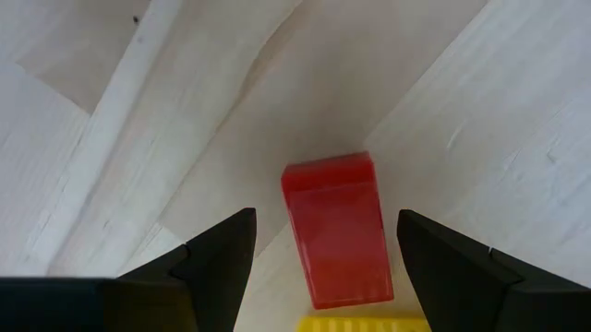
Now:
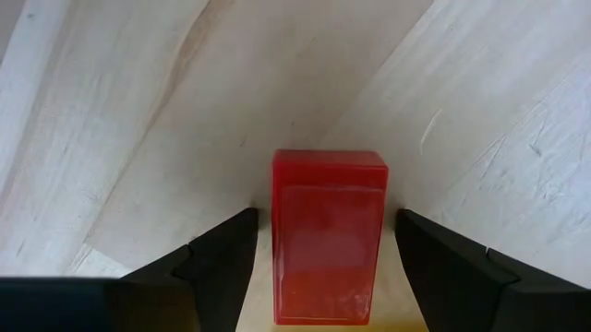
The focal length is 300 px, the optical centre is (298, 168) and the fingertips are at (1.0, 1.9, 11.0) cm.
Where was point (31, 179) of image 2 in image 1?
[122, 166]
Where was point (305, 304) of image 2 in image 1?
[334, 290]
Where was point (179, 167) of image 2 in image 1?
[238, 163]
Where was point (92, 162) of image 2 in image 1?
[172, 154]
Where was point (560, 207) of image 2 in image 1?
[574, 210]
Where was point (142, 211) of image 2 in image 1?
[205, 197]
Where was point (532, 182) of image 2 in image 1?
[546, 186]
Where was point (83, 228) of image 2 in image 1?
[158, 209]
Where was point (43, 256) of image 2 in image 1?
[124, 231]
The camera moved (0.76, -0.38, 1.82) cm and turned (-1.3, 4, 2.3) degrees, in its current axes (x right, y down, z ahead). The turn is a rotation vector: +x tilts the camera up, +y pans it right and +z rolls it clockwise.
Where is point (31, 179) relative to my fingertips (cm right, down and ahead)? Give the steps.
In image 1: (122, 166)
Lens distortion: small
Corrected for the turn = (122, 166) rotated by (1.3, -4, -2.3) degrees = (92, 167)
Disparity in x = 92 − 31 = 61 px
Pixels from centre = 92 − 298 = -206 px
Depth = (focal length × move right − pixels from centre × move ahead) ÷ disparity = (300 × 0.76 − (-206) × 1.82) ÷ 61 = (228 − (-374.92)) ÷ 61 = 602.92 ÷ 61 = 9.9 cm
Right of the camera = (x − centre x) × depth ÷ focal length = (31 − 298) × 9.9 ÷ 300 = -8.8 cm
Down from the camera = (y − centre y) × depth ÷ focal length = (179 − 168) × 9.9 ÷ 300 = 0.4 cm
From the fingertips = (right, down, depth) − fingertips = (-8.8, 0.4, 9.9) − (1.0, 1.9, 11.0) = (-9.8, -1.5, -1.1) cm
Between the fingers? no
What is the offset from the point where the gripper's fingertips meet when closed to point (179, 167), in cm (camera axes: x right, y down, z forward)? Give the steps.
In image 1: (238, 163)
Lens distortion: small
Corrected for the turn = (238, 163) rotated by (1.3, -4, -2.3) degrees = (216, 159)
Disparity in x = 216 − 179 = 37 px
Pixels from centre = 216 − 298 = -82 px
Depth = (focal length × move right − pixels from centre × move ahead) ÷ disparity = (300 × 0.76 − (-82) × 1.82) ÷ 37 = (228 − (-149.24)) ÷ 37 = 377.24 ÷ 37 = 10.2 cm
Right of the camera = (x − centre x) × depth ÷ focal length = (179 − 298) × 10.2 ÷ 300 = -4.0 cm
Down from the camera = (y − centre y) × depth ÷ focal length = (167 − 168) × 10.2 ÷ 300 = 0.0 cm
From the fingertips = (right, down, depth) − fingertips = (-4.0, 0.0, 10.2) − (1.0, 1.9, 11.0) = (-5.0, -1.9, -0.8) cm
Between the fingers? no
